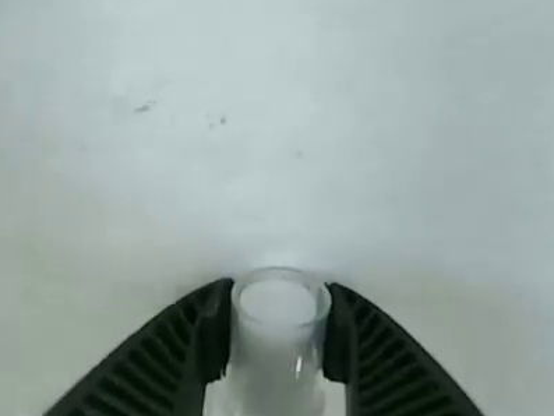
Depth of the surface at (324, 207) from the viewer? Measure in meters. roughly 0.127 meters
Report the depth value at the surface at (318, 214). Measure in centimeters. roughly 12.7 centimeters
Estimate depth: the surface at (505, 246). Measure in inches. roughly 5.4 inches
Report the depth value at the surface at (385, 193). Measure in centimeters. roughly 12.6 centimeters
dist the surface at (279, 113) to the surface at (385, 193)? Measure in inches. roughly 1.1 inches
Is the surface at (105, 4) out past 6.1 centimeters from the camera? yes
